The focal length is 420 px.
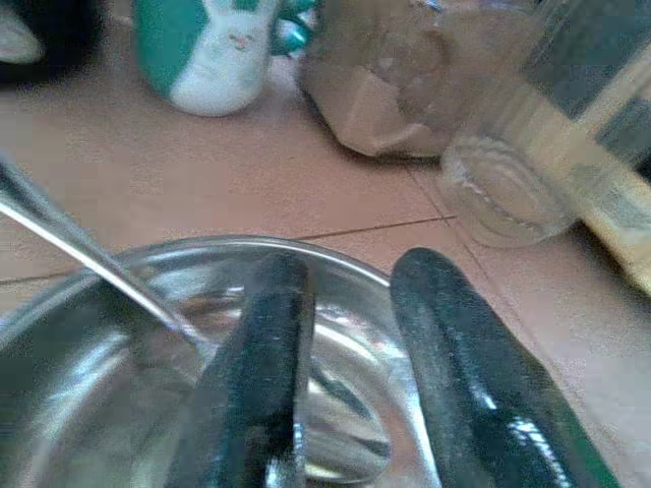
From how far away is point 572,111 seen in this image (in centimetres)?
21.0

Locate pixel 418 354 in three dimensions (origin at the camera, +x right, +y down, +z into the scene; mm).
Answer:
(16, 20, 74)

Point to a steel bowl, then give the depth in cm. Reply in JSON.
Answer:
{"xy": [93, 306], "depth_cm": 13.5}

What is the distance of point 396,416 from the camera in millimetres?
155

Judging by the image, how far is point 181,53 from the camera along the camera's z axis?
0.209 metres

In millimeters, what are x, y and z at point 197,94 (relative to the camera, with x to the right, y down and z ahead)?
(-74, -84, 227)

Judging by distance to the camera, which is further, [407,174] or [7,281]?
[407,174]

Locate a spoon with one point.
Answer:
(61, 239)

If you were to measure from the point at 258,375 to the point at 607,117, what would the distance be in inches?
8.79

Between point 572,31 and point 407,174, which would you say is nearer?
point 572,31

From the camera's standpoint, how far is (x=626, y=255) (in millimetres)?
253

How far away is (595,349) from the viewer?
232 millimetres

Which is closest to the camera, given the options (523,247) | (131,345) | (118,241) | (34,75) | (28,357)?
(28,357)

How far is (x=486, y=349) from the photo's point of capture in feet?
0.209

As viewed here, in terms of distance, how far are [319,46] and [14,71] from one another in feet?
0.549

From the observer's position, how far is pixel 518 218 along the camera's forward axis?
24.9 centimetres

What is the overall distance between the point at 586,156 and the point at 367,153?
121mm

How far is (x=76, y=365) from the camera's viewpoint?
13.2 centimetres

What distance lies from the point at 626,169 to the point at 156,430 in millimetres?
261
